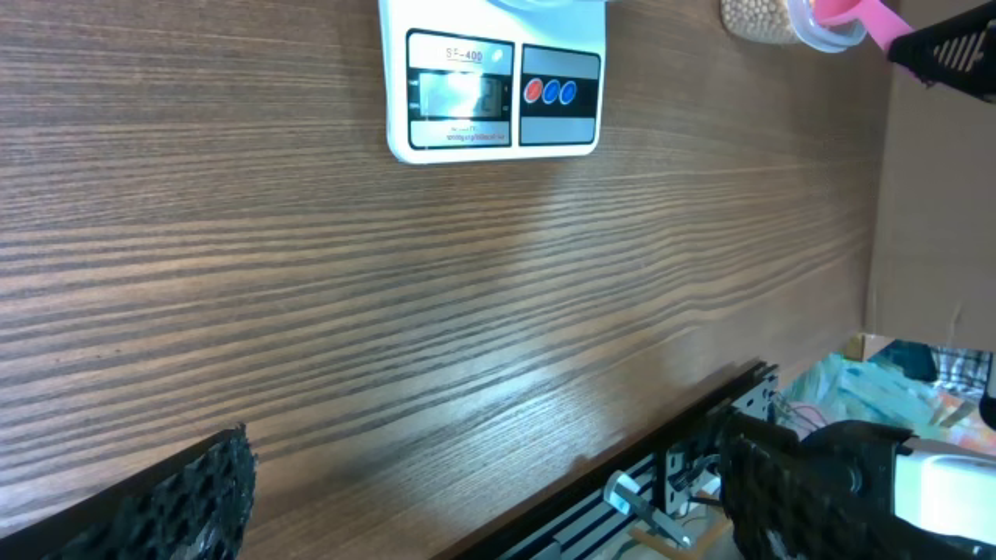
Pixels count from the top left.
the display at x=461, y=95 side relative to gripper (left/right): left
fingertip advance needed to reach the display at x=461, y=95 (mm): 204
